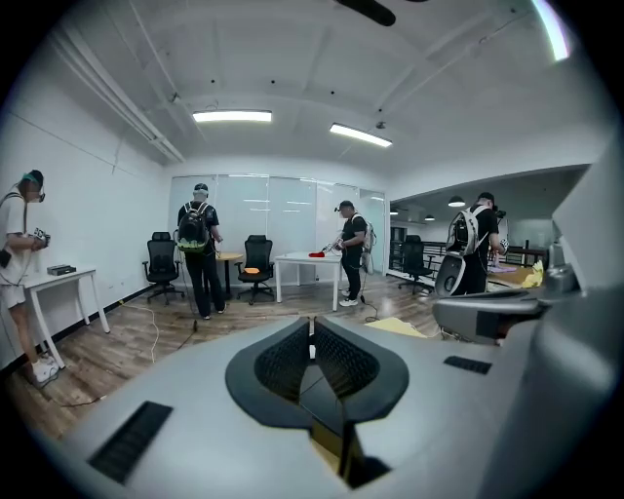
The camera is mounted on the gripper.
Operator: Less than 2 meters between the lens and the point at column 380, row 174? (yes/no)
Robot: No
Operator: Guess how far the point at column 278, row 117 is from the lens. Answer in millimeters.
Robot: 2475 millimeters
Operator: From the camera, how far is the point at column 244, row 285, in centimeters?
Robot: 283.2 centimeters
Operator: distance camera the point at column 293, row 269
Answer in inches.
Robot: 122.8 inches
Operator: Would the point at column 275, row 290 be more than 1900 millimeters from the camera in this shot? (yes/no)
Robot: Yes
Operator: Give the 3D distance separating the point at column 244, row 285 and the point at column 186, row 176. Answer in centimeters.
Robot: 265.6 centimeters
